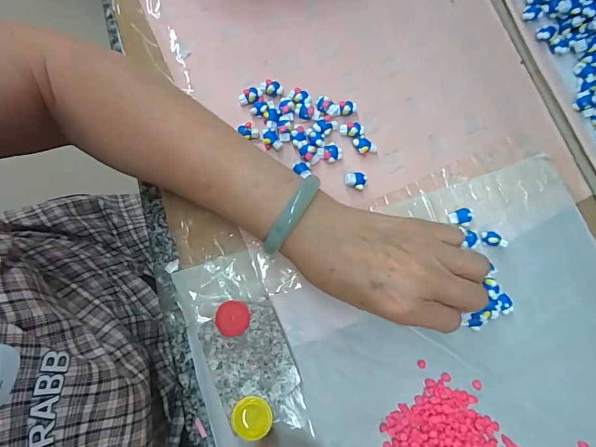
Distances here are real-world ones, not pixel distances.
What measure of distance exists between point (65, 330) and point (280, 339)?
0.466 feet

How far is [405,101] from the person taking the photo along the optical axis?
356 mm

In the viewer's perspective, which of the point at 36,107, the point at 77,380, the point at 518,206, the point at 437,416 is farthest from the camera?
the point at 518,206

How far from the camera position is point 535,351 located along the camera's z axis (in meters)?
0.302

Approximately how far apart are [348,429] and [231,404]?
0.306 ft

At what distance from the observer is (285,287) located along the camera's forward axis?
310 mm

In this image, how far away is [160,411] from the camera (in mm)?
300

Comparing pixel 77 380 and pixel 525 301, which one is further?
pixel 525 301

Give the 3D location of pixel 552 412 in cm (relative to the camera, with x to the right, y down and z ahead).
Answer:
(20.3, 15.1, 29.5)

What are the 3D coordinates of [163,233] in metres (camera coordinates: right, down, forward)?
(-0.117, 0.009, 0.325)

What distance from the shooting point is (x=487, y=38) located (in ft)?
1.226

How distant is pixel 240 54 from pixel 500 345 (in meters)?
0.350

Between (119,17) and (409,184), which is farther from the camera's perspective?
(119,17)

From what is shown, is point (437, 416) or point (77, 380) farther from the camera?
point (437, 416)

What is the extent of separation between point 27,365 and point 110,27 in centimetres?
33.0

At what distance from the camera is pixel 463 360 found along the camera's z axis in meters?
0.301

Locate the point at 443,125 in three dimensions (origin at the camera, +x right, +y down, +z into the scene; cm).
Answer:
(13.7, -9.2, 34.9)

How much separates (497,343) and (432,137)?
0.618ft

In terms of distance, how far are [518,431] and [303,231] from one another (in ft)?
0.774

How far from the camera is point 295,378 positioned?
0.279 m

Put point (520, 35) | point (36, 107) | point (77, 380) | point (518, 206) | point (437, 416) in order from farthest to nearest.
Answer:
point (520, 35) → point (518, 206) → point (437, 416) → point (36, 107) → point (77, 380)

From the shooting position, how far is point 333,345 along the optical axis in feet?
0.983

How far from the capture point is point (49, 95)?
240 mm
